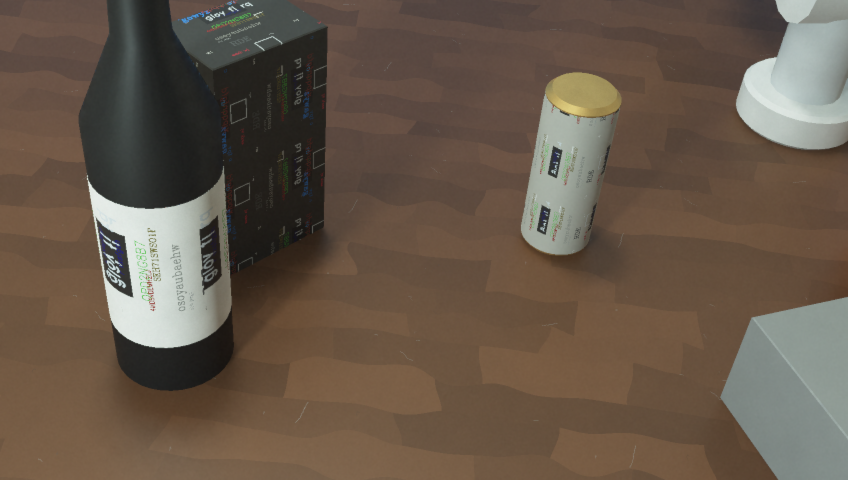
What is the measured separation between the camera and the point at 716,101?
0.987 metres

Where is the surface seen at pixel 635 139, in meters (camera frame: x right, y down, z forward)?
(0.185, -0.088, 0.930)

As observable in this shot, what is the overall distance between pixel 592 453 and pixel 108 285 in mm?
314

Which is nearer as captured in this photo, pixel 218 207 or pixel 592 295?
pixel 218 207

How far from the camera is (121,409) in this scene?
662mm

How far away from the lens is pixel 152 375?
0.668 metres

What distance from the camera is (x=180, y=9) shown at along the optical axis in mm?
1039

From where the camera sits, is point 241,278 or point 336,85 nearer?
point 241,278

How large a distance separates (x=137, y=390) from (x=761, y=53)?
0.706 meters

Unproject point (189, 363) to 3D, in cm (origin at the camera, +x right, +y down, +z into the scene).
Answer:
(-14.7, 7.7, 66.5)

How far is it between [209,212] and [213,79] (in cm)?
9.4

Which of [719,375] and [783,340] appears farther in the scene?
[719,375]

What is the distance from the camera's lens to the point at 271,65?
677 mm

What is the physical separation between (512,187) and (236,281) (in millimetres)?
243

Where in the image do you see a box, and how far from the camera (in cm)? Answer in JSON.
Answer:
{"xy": [265, 118], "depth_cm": 69.9}

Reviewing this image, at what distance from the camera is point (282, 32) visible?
68.3 cm

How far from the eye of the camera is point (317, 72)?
2.333ft

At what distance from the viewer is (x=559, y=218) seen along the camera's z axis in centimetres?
77.5
